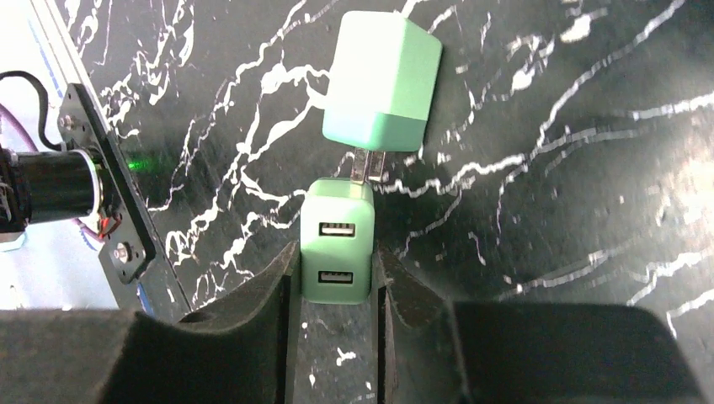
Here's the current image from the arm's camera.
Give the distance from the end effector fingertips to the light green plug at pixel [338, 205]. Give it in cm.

2.9 cm.

